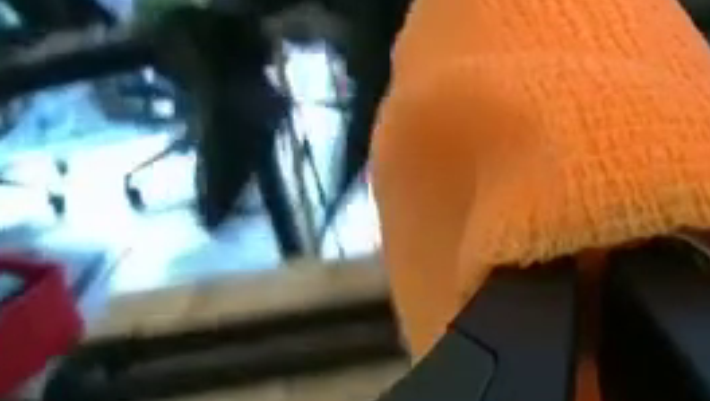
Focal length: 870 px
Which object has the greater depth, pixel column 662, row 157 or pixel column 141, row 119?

Pixel column 141, row 119.

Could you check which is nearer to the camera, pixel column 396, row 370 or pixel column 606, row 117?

Pixel column 606, row 117.

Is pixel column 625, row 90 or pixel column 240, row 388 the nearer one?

Pixel column 625, row 90.

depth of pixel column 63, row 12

Roughly 2301 mm.

